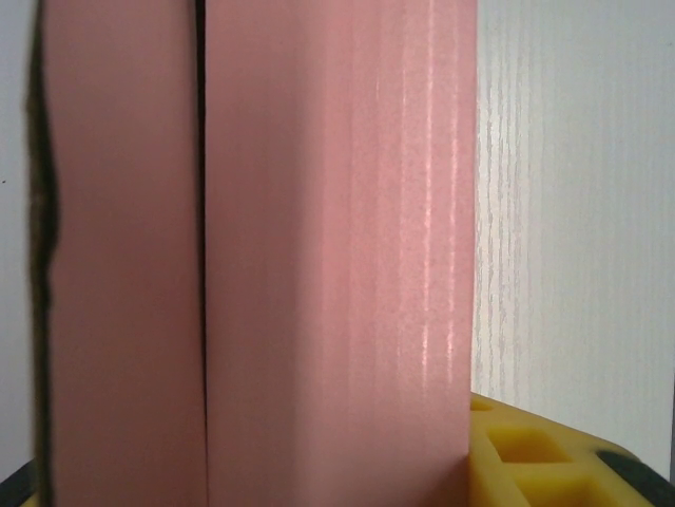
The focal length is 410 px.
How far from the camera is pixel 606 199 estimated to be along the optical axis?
17.7 centimetres

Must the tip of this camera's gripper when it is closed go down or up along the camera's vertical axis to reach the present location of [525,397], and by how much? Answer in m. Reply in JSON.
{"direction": "down", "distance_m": 0.026}

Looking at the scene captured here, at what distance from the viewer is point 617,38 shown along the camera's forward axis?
0.18m

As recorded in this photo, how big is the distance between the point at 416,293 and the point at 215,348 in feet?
0.10

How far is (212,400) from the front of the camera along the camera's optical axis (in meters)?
0.06

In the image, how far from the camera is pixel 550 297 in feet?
0.57

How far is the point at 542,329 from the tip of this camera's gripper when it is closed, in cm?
11.9

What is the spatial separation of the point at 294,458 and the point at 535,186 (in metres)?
0.16

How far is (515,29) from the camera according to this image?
17.6 centimetres

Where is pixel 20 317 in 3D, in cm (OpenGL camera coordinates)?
(-12.8, -2.6, -16.7)

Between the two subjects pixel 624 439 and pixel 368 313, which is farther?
pixel 624 439

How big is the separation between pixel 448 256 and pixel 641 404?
174mm

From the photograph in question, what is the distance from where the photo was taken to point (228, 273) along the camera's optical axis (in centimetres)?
6.0

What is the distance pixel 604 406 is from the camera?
0.17 metres

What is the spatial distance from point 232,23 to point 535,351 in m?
0.17

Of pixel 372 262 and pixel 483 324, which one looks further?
pixel 483 324

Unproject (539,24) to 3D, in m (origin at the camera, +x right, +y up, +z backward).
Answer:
(0.089, 0.098, -0.176)

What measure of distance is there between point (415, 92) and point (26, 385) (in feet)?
0.62

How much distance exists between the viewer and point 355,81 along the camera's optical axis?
58 mm

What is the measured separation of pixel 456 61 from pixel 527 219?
0.13 meters

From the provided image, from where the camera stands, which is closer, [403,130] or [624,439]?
[403,130]

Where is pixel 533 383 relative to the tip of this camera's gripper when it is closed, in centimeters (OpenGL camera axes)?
(8.2, -2.1, -8.1)

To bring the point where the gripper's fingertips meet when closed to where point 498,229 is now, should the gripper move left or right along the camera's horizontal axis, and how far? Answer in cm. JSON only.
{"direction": "right", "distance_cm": 6.8}

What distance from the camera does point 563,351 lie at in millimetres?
175

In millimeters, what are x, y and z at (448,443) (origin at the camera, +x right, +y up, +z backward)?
(17, -28, -61)
